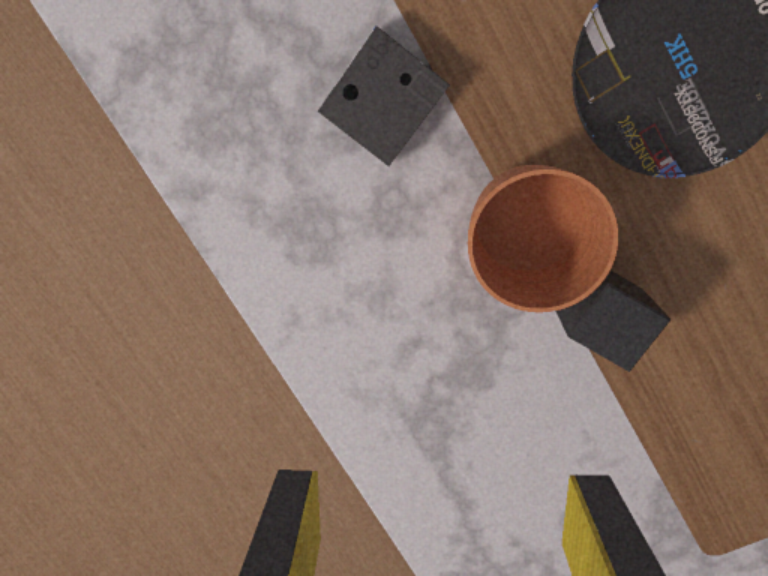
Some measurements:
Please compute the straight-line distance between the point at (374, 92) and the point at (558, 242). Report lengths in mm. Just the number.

155

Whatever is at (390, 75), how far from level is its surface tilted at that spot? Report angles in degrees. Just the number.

1

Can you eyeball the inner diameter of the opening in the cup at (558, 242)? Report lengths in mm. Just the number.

79

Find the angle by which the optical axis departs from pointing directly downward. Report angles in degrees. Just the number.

20

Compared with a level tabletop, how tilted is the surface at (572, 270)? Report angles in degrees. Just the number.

84

